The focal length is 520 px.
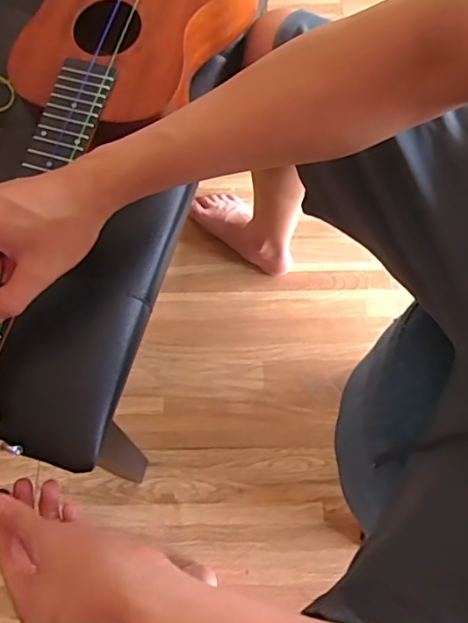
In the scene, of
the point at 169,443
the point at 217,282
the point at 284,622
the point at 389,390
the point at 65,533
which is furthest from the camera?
the point at 217,282

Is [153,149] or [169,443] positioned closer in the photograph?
[153,149]

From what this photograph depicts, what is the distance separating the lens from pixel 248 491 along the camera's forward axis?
836mm

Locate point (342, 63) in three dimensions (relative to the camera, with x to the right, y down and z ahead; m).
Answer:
(0.067, -0.156, 0.320)

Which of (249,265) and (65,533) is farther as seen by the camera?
(249,265)

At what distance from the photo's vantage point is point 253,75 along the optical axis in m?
0.332

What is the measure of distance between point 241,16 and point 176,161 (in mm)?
241

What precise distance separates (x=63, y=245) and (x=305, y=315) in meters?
0.663

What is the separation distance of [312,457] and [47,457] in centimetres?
55.3

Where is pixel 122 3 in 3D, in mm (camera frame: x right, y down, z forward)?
(-97, -268, 429)

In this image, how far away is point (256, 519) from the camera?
2.698ft

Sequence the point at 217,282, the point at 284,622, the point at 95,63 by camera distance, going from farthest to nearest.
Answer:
the point at 217,282 → the point at 95,63 → the point at 284,622

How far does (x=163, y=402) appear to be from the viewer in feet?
2.895

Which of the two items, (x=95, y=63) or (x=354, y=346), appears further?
(x=354, y=346)

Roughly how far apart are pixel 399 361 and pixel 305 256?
20.42 inches

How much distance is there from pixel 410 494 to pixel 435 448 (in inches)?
1.59

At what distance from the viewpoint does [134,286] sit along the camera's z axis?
0.432 meters

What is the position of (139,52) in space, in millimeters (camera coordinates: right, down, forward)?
(-81, -221, 423)

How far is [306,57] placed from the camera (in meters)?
0.324

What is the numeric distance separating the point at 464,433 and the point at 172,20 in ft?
1.340

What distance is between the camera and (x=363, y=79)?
322 millimetres

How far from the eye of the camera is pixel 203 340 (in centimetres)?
92.1

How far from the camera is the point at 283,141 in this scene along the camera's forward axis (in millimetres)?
341
